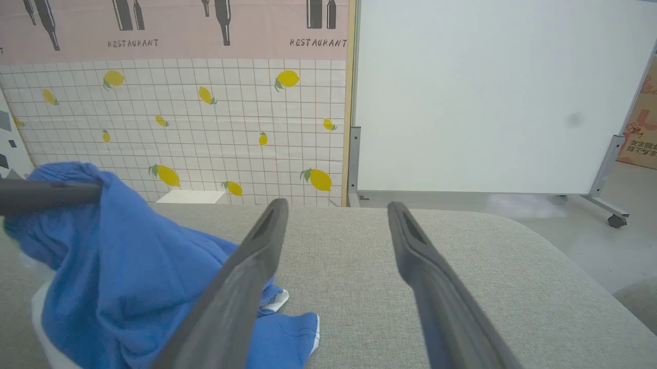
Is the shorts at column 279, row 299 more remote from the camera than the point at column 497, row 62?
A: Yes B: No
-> B
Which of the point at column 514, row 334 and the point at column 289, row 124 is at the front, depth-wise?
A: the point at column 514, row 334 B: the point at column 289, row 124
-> A
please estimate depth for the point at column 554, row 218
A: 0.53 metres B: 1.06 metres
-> B
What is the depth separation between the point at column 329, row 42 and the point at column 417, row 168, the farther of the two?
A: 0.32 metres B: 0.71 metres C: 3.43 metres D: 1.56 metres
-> A
